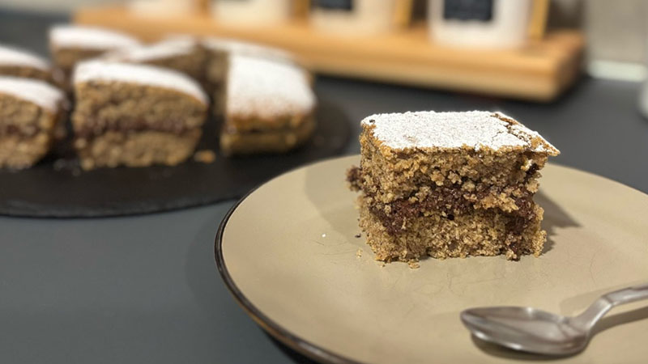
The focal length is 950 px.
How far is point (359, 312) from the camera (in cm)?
36.5
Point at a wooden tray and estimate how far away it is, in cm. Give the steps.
Pixel: (390, 54)
Endpoints: (74, 18), (576, 74)
Apparent size = sqrt((576 - 74)**2 + (74 - 18)**2) = 505 px
Actual size ~ 37.4 cm
Depth = focal length * actual size / apparent size = 950 * 37.4 / 505 = 70.4 cm
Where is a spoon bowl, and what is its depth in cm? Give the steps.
Pixel: (526, 329)
Endpoints: (461, 318), (587, 340)
Apparent size = sqrt((587 - 461)**2 + (340 - 318)**2) = 128 px
Actual size ~ 4.8 cm
Depth = focal length * actual size / apparent size = 950 * 4.8 / 128 = 35.6 cm
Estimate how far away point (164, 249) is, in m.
0.449
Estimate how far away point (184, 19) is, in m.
0.798
